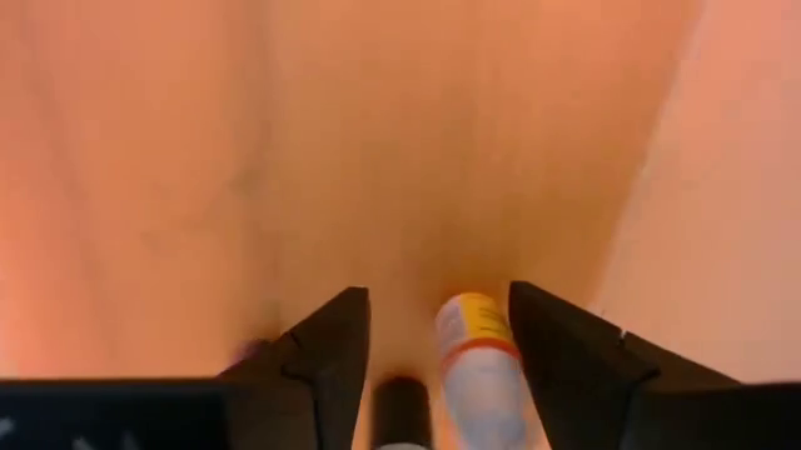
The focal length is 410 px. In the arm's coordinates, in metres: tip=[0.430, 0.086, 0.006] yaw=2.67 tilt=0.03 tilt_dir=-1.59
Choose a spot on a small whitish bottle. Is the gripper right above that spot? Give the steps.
Small whitish bottle: at (478, 356)
Spot straight below the gripper: (441, 295)
Gap right in the image ≈ 0.004 m
Gap up in the image ≈ 0.003 m
Image right, in the arm's axes = (cos(yaw), sin(yaw)) = (cos(2.67), sin(2.67)) = (-0.891, 0.454)
Image up, in the arm's axes = (-sin(yaw), cos(yaw)) = (-0.454, -0.891)
Move = gap right × image right + gap up × image up = 0.004 × (-0.891, 0.454) + 0.003 × (-0.454, -0.891) = (-0.005, -0.001) m
Goal = tip + move = (0.430, 0.086) + (-0.005, -0.001) = (0.425, 0.085) m
Distance to move = √((-0.005)² + (-0.001)²) = 0.005 m
Lined up (within 0.02 m)? 0.005 < 0.02, so yes
